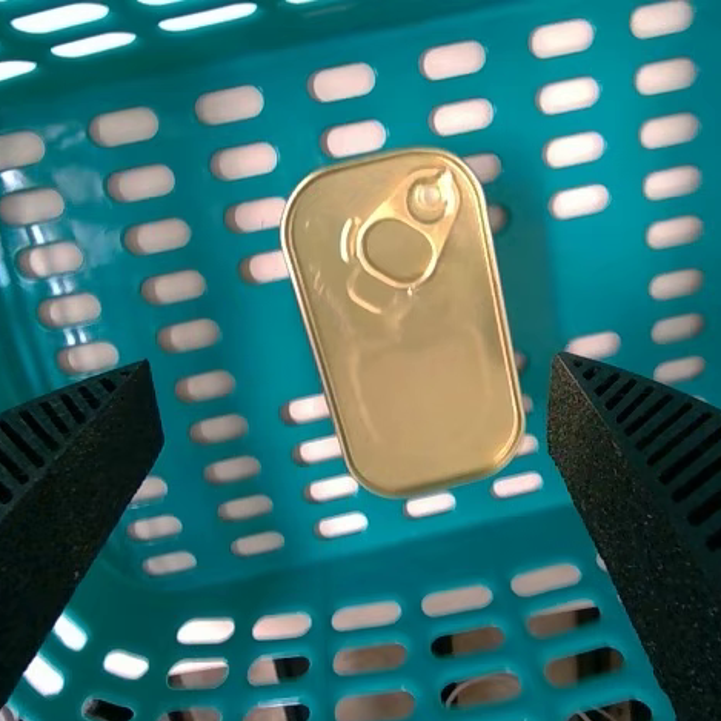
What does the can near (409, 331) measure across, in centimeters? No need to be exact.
Roughly 5 cm

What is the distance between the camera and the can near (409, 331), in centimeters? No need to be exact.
Roughly 17 cm

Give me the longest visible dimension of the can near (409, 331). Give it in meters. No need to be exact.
Roughly 0.10 m

